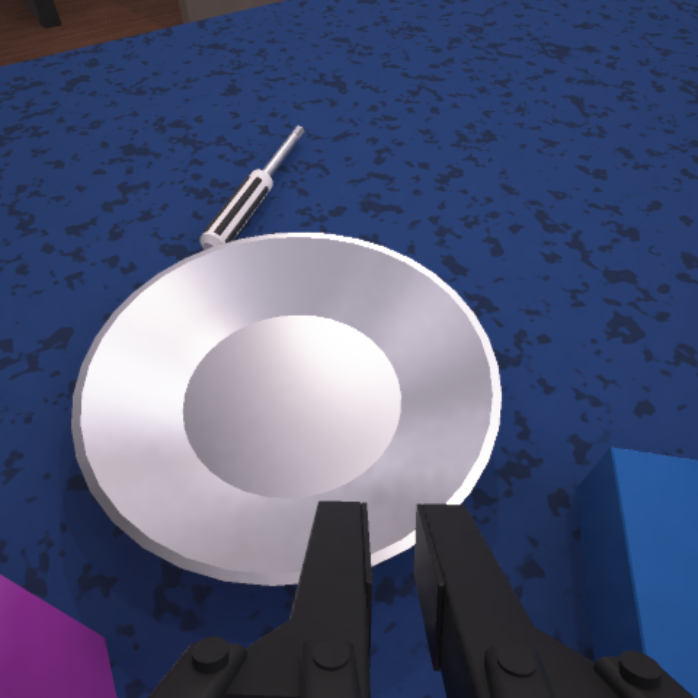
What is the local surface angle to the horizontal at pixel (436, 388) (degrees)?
34
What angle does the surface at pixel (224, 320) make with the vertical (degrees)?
62
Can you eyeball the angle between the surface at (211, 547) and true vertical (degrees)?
55
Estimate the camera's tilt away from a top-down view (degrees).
39
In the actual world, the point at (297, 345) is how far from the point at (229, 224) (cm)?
7.9
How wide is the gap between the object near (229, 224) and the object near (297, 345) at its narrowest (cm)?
2.1
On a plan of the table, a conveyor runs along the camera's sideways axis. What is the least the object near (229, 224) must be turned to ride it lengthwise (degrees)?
71
